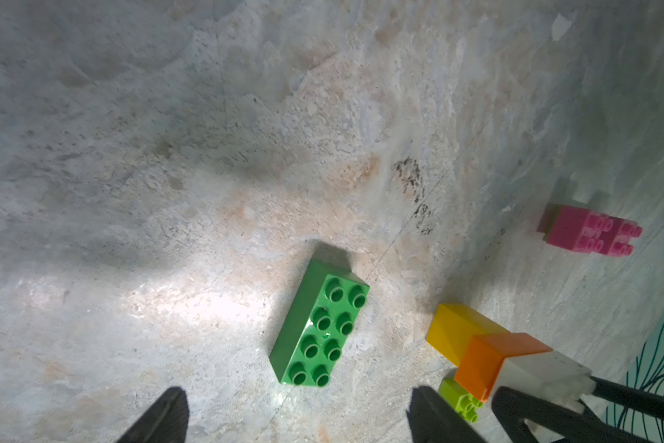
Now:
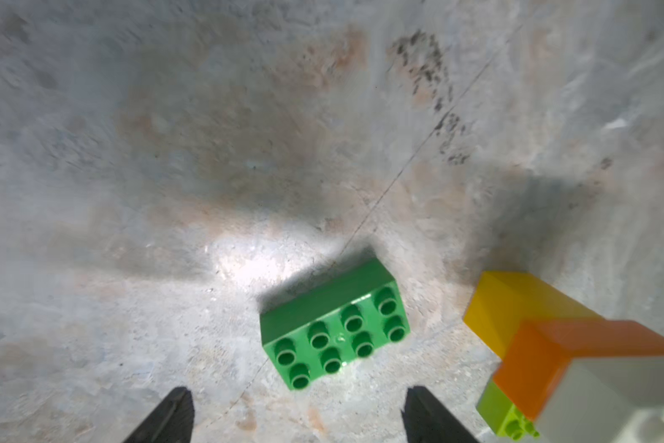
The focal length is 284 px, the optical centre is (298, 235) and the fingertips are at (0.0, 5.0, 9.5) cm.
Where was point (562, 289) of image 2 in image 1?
[482, 312]
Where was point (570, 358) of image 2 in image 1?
[503, 358]
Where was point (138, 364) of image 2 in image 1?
[193, 403]
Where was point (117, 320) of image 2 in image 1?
[185, 364]
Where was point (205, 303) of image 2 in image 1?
[256, 344]
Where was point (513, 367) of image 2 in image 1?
[468, 368]
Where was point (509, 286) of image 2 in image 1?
[455, 313]
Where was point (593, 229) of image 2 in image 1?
[497, 271]
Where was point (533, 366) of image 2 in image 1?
[482, 365]
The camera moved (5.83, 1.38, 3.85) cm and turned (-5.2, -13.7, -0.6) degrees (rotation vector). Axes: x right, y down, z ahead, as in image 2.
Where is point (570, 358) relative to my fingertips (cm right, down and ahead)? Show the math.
Match in image 1: (503, 358)
Lens distortion: small
With the camera's turn undone = (503, 358) rotated by (5.2, 13.7, 0.6) degrees = (617, 357)
Parallax in x = 617 - 570 = 47 px
Pixels from centre = 617 - 298 = 319 px
Depth = (focal length * move right - pixels from centre * move ahead) / parallax = (284 * 5.83 - 319 * 3.85) / 47 = (1655.72 - 1228.15) / 47 = 427.57 / 47 = 9.1 cm
Right of the camera ~ 8.8 cm
Down from the camera ~ 3.7 cm
From the fingertips = (right, down, depth) - fingertips = (8.8, 3.7, 9.1) - (0.0, 5.0, 9.5) = (8.8, -1.3, -0.4) cm
Would the fingertips close on that exact spot? no
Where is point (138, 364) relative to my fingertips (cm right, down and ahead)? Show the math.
Match in image 1: (193, 403)
Lens distortion: small
With the camera's turn undone = (193, 403) rotated by (5.2, 13.7, 0.6) degrees = (267, 361)
Parallax in x = 267 - 138 = 129 px
Pixels from centre = 267 - 298 = -31 px
Depth = (focal length * move right - pixels from centre * move ahead) / parallax = (284 * 5.83 - (-31) * 3.85) / 129 = (1655.72 - (-119.35)) / 129 = 1775.07 / 129 = 13.8 cm
Right of the camera ~ -7.8 cm
Down from the camera ~ 5.8 cm
From the fingertips = (right, down, depth) - fingertips = (-7.8, 5.8, 13.8) - (0.0, 5.0, 9.5) = (-7.8, 0.8, 4.3) cm
Would the fingertips close on that exact spot? no
